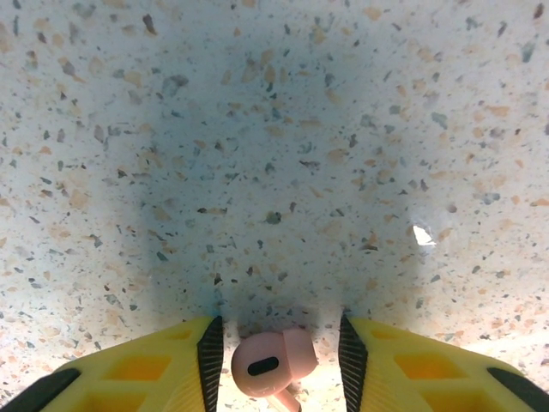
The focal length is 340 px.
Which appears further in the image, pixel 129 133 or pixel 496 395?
pixel 129 133

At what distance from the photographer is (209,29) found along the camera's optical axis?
0.217 feet

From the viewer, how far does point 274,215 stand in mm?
80

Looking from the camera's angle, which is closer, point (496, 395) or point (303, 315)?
point (496, 395)

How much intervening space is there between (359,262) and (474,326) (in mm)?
38

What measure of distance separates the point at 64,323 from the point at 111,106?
0.212 ft

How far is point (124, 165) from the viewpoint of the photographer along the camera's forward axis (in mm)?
77

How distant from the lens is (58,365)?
101mm

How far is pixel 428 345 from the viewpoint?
0.071m

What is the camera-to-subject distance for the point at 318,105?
0.070m

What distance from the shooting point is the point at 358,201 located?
3.06 inches

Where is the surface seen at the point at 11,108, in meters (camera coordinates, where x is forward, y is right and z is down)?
(0.074, -0.059, -0.022)

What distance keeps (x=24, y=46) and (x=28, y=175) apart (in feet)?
0.093

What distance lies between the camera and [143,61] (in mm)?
69

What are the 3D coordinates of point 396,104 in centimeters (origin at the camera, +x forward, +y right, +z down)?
(7.0, 2.5, -2.2)

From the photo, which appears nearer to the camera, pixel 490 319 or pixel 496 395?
pixel 496 395

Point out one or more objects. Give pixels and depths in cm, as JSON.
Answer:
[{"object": "pink earbud", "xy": [267, 364], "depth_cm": 8.2}]

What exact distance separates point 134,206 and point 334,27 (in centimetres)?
5.9
